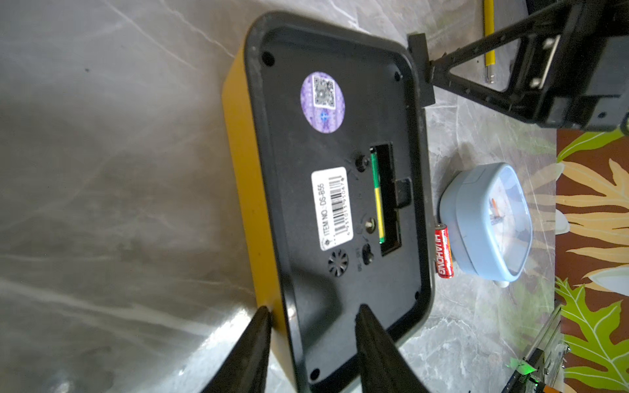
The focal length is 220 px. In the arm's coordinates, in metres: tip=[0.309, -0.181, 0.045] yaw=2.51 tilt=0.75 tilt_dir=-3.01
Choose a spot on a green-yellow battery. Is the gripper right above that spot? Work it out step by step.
Green-yellow battery: at (377, 194)
Going straight down, the gripper lands at: (313, 319)
Offset right in the picture ≈ 0.038 m
Offset up in the picture ≈ 0.051 m
Picture right, in the arm's axes = (cos(yaw), sin(yaw)) = (cos(2.51), sin(2.51)) = (-0.807, 0.590)
Picture up, in the arm's axes = (-sin(yaw), cos(yaw)) = (-0.590, -0.807)
Move = offset right × picture right + offset up × picture up = 0.038 × (-0.807, 0.590) + 0.051 × (-0.590, -0.807) = (-0.061, -0.019) m
Goal = tip + move = (0.309, -0.181) + (-0.061, -0.019) = (0.248, -0.200) m
Distance to move = √((-0.061)² + (-0.019)²) = 0.064 m
Lined up (within 0.02 m)? 0.064 ≥ 0.02, so no
